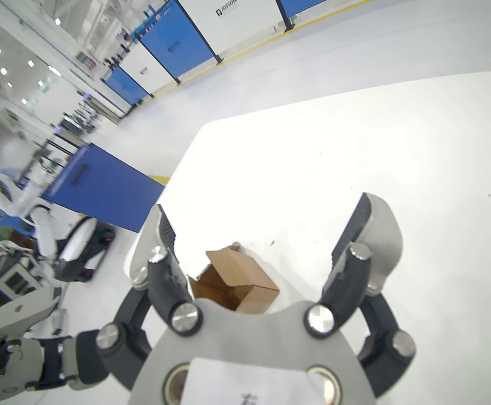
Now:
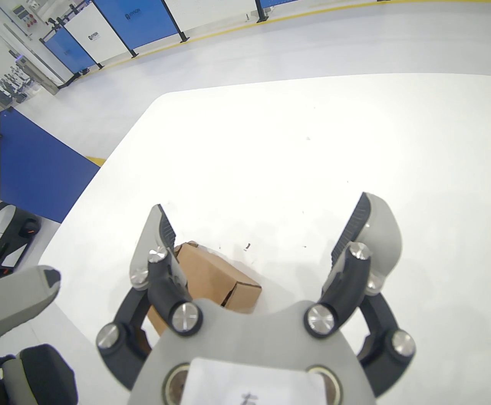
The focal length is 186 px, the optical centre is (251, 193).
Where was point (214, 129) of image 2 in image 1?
[248, 154]
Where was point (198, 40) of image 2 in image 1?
[231, 60]
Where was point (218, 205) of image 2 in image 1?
[253, 217]
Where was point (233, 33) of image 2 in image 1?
[264, 47]
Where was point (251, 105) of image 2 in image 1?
[277, 130]
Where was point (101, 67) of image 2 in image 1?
[153, 97]
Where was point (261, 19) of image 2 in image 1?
[288, 28]
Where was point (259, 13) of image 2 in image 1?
[285, 23]
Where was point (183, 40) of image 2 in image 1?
[219, 62]
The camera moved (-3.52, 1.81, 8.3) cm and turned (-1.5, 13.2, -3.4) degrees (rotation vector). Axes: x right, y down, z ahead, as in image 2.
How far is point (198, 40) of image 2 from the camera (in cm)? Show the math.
Match in image 1: (231, 60)
Lens distortion: too large to triangulate
Depth ≈ 286.0 cm
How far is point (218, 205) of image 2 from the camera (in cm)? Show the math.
Match in image 1: (253, 217)
Lens distortion: small
Corrected for the turn = (253, 217) rotated by (1.5, -13.2, 3.4) degrees = (208, 211)
Parallax in x = 208 - 218 = -10 px
Pixels from centre = 208 - 251 = -43 px
Depth = (focal length * move right - pixels from centre * move ahead) / parallax = (186 * (-3.52) - (-43) * 8.3) / (-10) = (-654.72 - (-356.9)) / (-10) = -297.82 / (-10) = 29.8 cm
